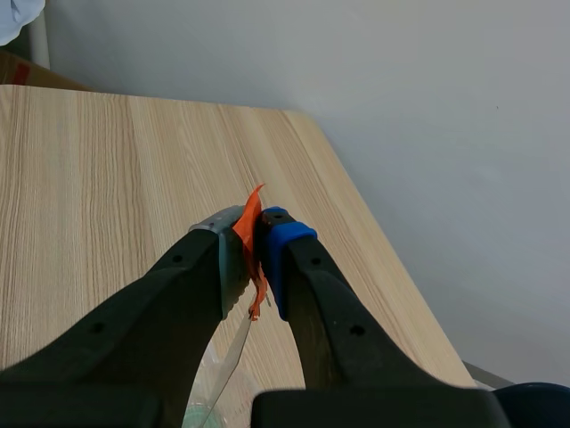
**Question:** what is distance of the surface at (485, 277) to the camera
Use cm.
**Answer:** Approximately 102.0 centimetres

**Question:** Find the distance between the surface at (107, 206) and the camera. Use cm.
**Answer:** Approximately 47.3 centimetres

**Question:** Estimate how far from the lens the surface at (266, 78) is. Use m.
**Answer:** Approximately 0.775 metres

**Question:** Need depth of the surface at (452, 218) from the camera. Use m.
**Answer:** Approximately 0.907 metres

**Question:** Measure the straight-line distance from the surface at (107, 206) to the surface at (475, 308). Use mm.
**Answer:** Approximately 1118 millimetres

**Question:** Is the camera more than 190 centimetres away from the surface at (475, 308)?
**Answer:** Nope

